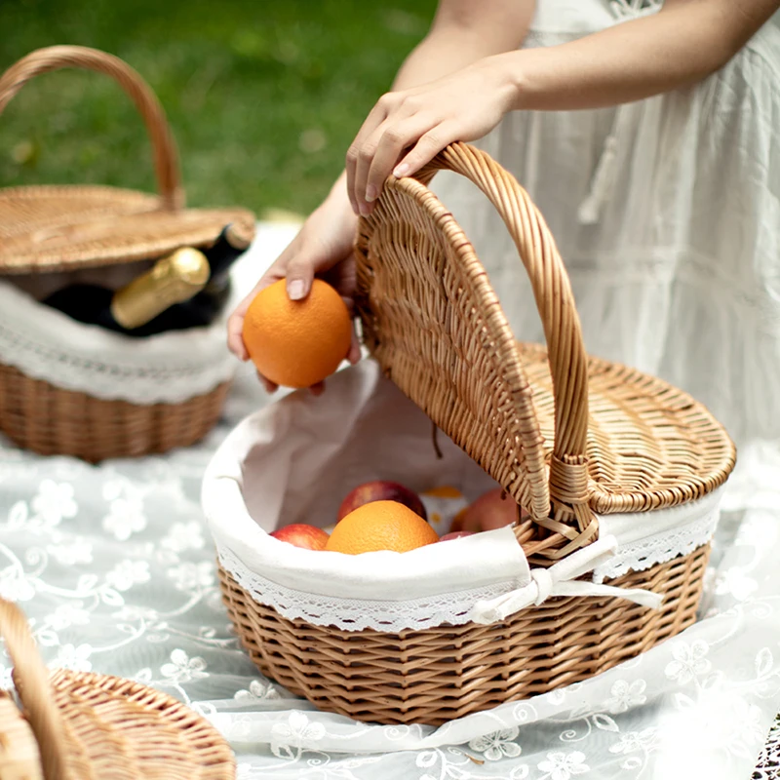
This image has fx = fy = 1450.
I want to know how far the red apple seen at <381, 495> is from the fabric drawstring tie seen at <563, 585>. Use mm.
I'd say 213 mm.
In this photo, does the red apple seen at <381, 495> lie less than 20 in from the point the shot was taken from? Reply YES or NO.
NO
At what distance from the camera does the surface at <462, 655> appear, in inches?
About 41 in.
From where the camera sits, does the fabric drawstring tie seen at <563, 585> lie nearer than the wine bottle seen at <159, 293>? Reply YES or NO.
YES
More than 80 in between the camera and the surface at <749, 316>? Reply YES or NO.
NO
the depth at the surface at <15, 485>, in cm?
Depth: 137 cm.
